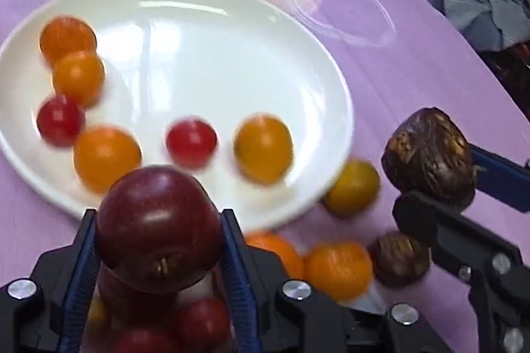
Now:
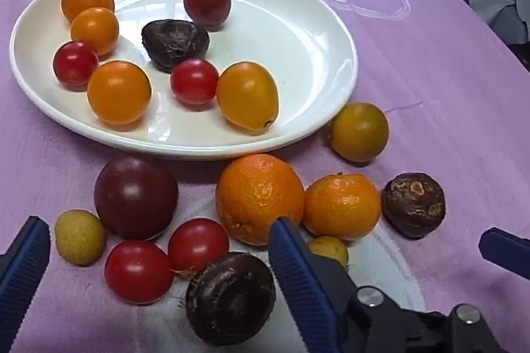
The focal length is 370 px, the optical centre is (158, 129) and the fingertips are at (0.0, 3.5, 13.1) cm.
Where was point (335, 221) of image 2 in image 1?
[332, 292]
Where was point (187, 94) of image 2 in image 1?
[183, 158]
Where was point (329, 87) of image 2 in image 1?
[325, 141]
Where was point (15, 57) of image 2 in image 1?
out of view
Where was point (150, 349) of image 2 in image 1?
out of view
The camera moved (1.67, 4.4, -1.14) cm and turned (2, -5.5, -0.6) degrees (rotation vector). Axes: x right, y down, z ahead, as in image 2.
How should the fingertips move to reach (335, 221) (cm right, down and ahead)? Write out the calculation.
Same point in image 1: (332, 292)
Lens distortion: too large to triangulate
Depth by eye ≈ 16.0 cm
Right of the camera ≈ 8.5 cm
Down from the camera ≈ 4.4 cm
Offset = (right, down, depth) - fingertips = (8.5, 4.4, 16.0) - (0.0, 3.5, 13.1) = (8.5, 0.9, 2.9) cm
Between the fingers? no
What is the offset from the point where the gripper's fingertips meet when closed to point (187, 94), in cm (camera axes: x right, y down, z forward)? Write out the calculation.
Same point in image 1: (183, 158)
Lens distortion: small
Without the rotation = (183, 158) rotated by (-2, 5.5, 0.6) degrees = (219, 172)
Parallax in y = 172 - 94 = 78 px
Pixels from centre = 172 - 129 = 43 px
Depth = (focal length × move down - pixels from centre × move ahead) / parallax = (370 × 4.4 - 43 × (-1.14)) / 78 = (1628 - (-49.02)) / 78 = 1677.02 / 78 = 21.5 cm
Right of the camera = (x - centre x) × depth / focal length = (187 - 158) × 21.5 / 370 = 1.7 cm
Down from the camera = (y - centre y) × depth / focal length = (94 - 129) × 21.5 / 370 = -2.0 cm
Offset = (right, down, depth) - fingertips = (1.7, -2.0, 21.5) - (0.0, 3.5, 13.1) = (1.7, -5.5, 8.4) cm
Between the fingers? no
